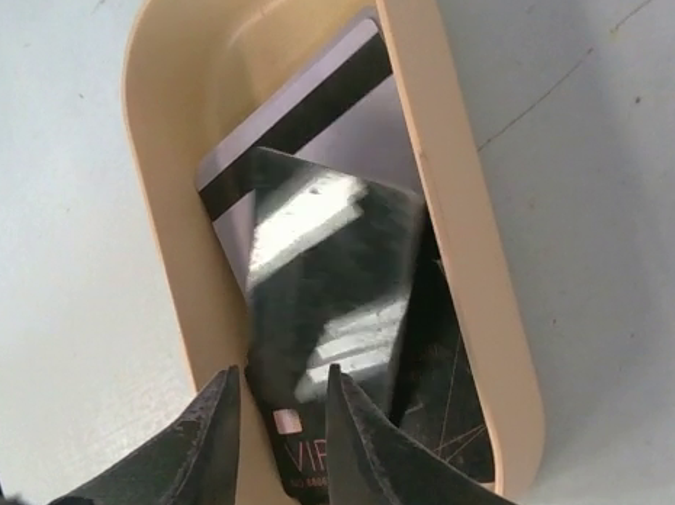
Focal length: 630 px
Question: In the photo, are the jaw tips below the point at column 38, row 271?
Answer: Yes

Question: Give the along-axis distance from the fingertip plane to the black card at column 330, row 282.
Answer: Around 46mm

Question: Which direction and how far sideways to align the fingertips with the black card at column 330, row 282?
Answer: 14mm right

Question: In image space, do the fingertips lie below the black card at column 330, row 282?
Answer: Yes

